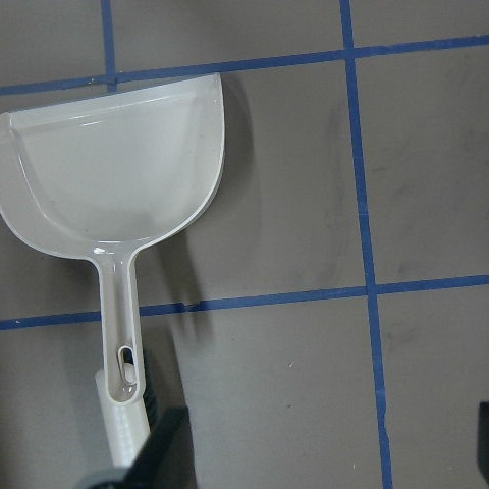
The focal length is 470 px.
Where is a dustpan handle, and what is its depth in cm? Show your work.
Pixel: (119, 310)
Edge pixels: (116, 256), (126, 403)
Span in pixels = √((126 − 116)² + (403 − 256)²) = 147 px
Physical span ≈ 12.6 cm
Depth = focal length × physical span ÷ span in pixels = 470 × 12.6 ÷ 147 = 40.3 cm
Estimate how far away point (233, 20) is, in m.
0.470
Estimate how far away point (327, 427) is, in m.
0.475
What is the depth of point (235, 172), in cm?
47.4
